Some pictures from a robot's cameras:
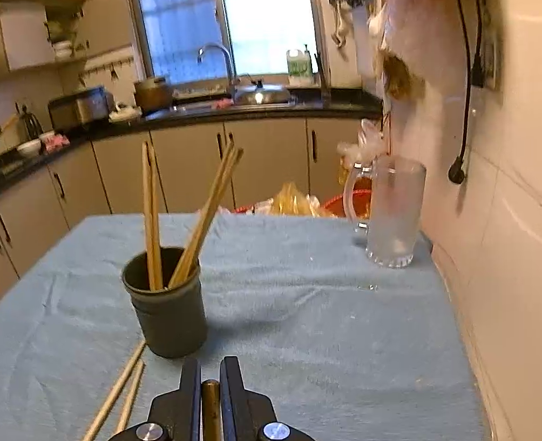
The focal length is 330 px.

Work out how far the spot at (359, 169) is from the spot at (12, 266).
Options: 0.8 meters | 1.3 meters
1.3 meters
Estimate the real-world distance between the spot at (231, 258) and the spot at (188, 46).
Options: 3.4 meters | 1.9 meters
1.9 meters
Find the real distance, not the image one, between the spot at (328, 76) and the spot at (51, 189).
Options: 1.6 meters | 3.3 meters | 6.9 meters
1.6 meters
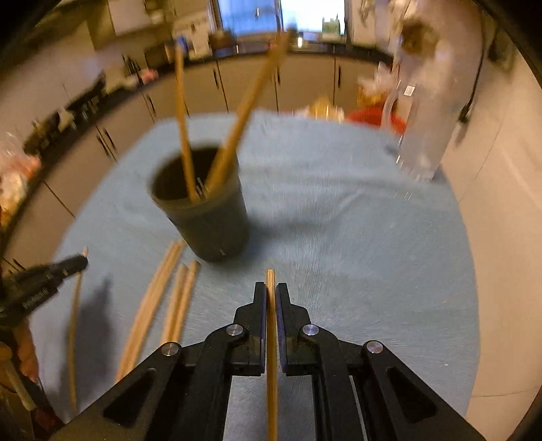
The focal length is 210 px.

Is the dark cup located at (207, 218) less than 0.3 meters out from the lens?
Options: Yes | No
Yes
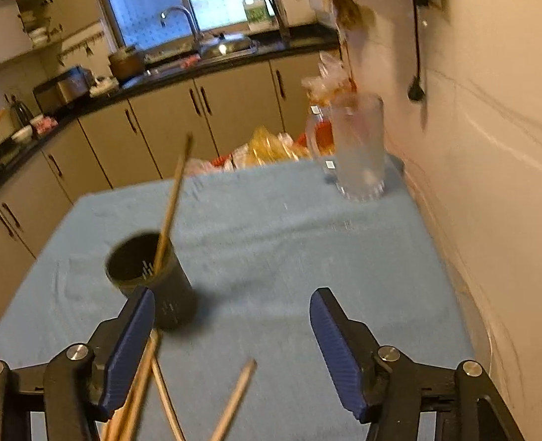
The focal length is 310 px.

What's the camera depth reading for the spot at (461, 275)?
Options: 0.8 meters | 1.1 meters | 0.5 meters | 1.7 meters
0.5 meters
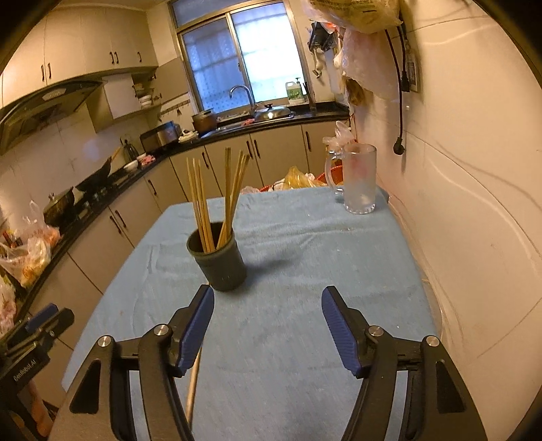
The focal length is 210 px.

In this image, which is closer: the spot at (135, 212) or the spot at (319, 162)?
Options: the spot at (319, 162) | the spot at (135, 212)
the spot at (135, 212)
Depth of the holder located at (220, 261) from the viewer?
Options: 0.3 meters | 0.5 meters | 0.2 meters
0.3 meters
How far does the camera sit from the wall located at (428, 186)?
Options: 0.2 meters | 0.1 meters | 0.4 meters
0.4 meters
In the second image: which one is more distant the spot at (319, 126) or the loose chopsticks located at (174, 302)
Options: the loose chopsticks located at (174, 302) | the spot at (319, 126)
the spot at (319, 126)
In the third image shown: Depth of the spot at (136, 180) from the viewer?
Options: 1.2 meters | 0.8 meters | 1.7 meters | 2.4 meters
1.7 meters
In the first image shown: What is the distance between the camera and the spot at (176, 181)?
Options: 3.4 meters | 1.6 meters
1.6 meters
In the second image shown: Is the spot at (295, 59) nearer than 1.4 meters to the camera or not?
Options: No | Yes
Yes
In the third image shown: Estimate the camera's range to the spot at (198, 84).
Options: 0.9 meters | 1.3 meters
1.3 meters
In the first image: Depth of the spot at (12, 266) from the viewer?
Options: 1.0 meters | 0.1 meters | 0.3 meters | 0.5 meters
1.0 meters
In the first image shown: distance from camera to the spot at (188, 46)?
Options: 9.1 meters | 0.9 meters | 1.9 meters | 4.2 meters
1.9 meters
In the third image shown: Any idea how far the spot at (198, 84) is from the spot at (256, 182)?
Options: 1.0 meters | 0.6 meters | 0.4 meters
1.0 meters
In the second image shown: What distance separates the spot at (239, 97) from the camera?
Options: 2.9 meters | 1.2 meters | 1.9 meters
1.2 meters
